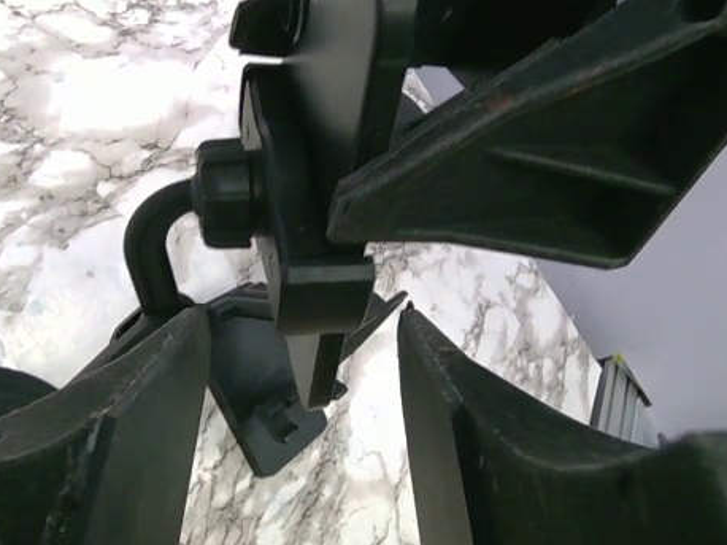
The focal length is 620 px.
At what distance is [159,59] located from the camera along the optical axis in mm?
446

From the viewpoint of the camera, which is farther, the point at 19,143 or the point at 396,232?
the point at 19,143

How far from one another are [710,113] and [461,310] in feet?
1.660

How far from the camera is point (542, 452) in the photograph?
0.223 ft

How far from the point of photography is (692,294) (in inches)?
31.16

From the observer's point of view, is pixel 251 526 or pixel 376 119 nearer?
pixel 376 119

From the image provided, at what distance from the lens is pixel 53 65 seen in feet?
1.234

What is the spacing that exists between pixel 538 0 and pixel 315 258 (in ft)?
0.341

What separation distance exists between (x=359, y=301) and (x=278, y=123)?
0.165 feet

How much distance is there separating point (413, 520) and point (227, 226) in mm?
382

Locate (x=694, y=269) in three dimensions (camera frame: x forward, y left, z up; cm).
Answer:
(77.5, -40.2, 0.4)

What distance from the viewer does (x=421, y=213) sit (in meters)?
0.134

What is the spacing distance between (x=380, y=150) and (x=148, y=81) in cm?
36.2

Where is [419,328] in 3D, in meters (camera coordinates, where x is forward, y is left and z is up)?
(0.129, -0.011, -0.011)

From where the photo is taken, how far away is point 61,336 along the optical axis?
0.323 metres

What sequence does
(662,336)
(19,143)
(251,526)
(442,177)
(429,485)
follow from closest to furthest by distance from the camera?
1. (429,485)
2. (442,177)
3. (19,143)
4. (251,526)
5. (662,336)

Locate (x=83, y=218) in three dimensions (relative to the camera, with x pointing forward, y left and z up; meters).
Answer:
(0.356, 0.165, 0.032)

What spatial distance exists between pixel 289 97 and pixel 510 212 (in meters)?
0.066

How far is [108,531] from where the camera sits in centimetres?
8.3

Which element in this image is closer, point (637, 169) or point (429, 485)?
point (429, 485)

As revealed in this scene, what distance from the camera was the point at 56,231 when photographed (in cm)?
34.1

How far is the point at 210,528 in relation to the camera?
35.0 cm

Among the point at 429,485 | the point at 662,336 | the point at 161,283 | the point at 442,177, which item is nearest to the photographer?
the point at 429,485
